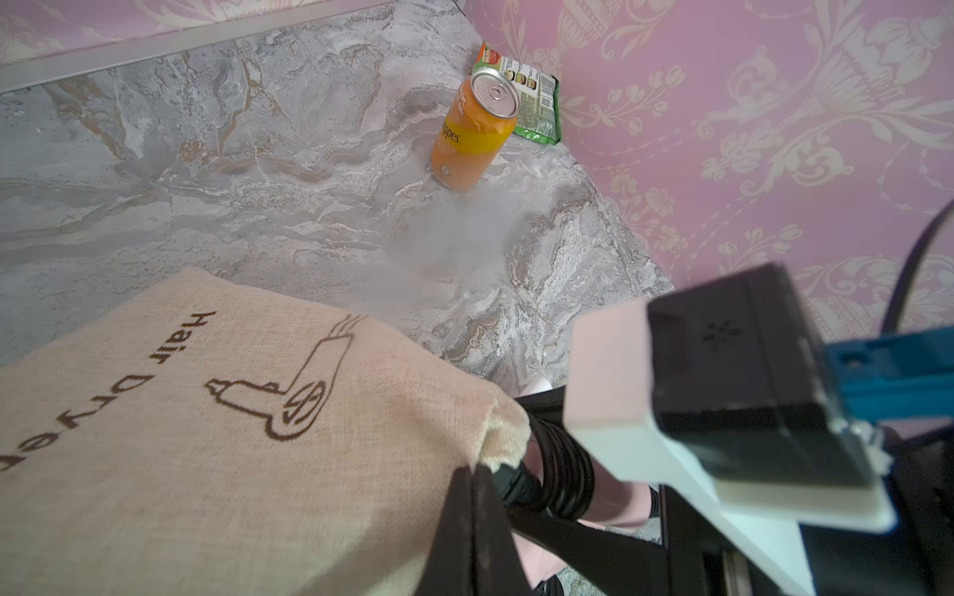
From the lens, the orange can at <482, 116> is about 314 mm away.
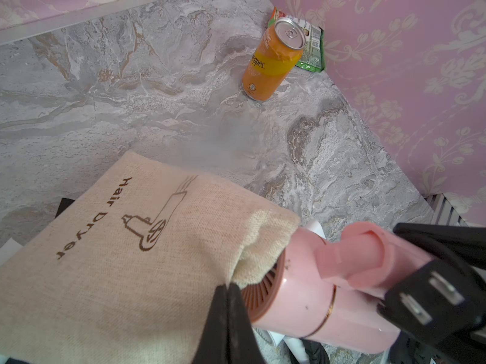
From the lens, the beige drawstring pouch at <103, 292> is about 124 mm away.
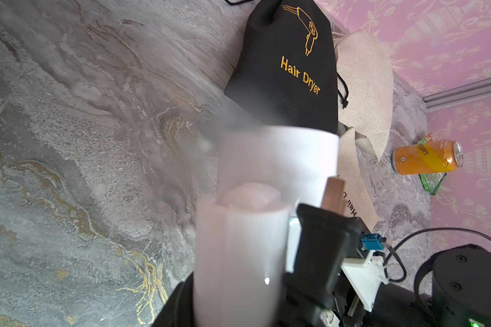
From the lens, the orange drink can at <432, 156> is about 465 mm away.
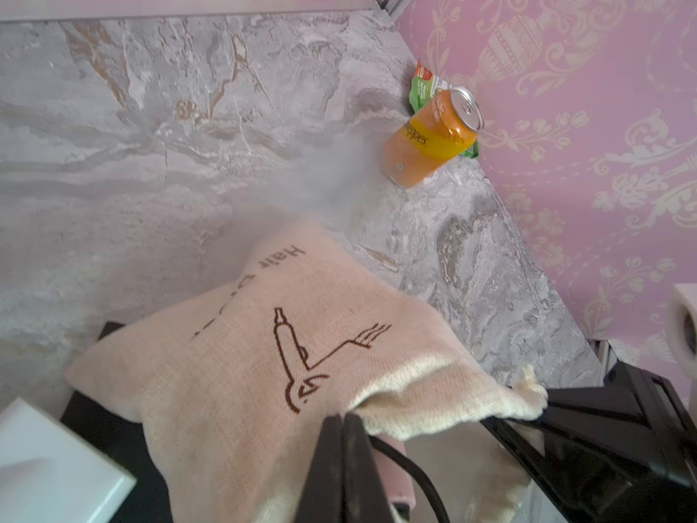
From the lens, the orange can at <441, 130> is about 352 mm away.
